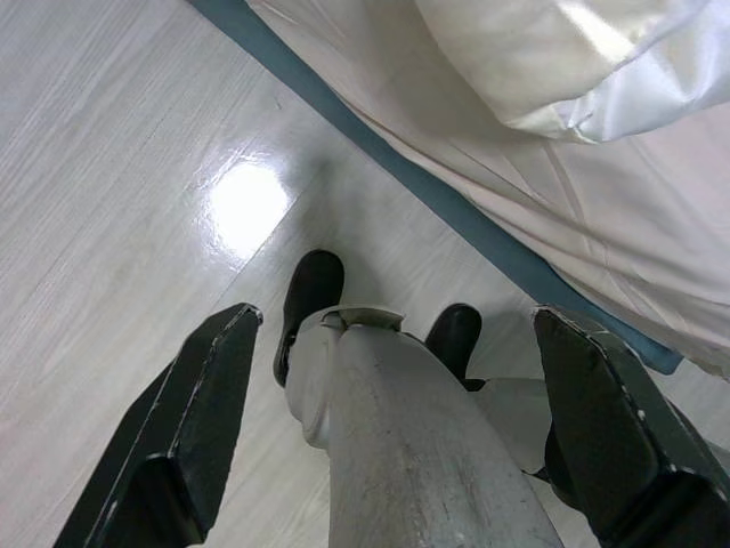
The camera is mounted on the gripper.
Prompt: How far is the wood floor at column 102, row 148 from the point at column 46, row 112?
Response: Somewhere around 75 millimeters.

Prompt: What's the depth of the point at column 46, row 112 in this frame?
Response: Close to 557 millimeters.

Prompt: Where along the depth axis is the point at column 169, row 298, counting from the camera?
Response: 596 millimeters or so.

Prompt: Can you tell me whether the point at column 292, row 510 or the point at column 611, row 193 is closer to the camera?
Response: The point at column 611, row 193 is nearer.

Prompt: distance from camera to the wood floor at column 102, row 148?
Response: Estimated at 569 millimeters.

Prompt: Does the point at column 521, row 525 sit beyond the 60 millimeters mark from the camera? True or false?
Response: True.

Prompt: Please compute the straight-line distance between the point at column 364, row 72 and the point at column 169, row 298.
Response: Approximately 398 millimeters.

